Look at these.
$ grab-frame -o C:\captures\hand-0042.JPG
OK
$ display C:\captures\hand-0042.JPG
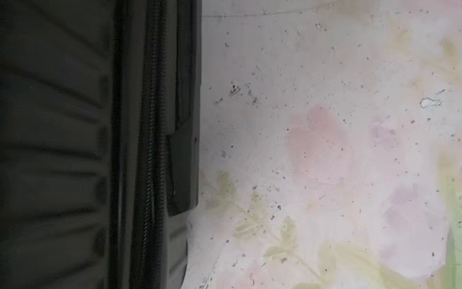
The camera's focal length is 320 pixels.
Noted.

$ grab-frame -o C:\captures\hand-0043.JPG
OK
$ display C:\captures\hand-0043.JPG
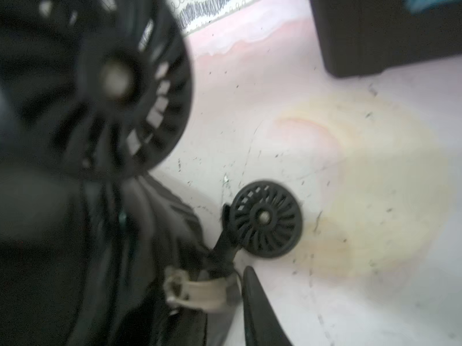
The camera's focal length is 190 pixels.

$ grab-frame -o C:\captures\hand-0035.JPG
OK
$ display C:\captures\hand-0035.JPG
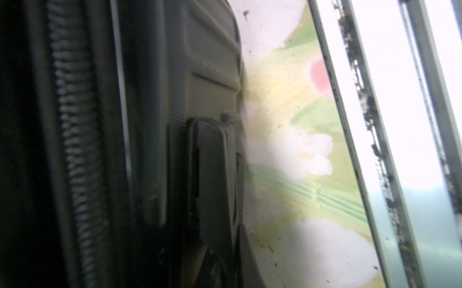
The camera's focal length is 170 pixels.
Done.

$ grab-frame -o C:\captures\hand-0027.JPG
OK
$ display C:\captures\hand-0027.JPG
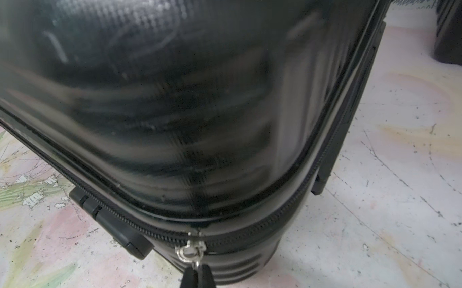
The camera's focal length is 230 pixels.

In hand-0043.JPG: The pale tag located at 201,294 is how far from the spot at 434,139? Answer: ~177 mm
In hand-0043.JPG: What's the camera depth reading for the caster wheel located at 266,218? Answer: ~157 mm
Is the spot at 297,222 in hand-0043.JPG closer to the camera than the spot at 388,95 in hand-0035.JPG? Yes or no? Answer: No
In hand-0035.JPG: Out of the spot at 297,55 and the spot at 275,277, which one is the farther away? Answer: The spot at 275,277
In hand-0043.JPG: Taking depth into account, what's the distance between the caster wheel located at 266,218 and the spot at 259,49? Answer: ~205 mm
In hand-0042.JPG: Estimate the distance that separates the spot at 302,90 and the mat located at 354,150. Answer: ~65 mm
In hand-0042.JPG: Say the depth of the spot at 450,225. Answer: ~236 mm
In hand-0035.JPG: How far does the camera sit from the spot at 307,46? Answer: ~125 mm
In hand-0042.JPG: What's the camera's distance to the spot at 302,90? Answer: ~273 mm
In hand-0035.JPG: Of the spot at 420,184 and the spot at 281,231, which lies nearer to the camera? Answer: The spot at 420,184
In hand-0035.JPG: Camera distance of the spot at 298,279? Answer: ~154 mm
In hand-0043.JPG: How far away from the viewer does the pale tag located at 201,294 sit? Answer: ~76 mm
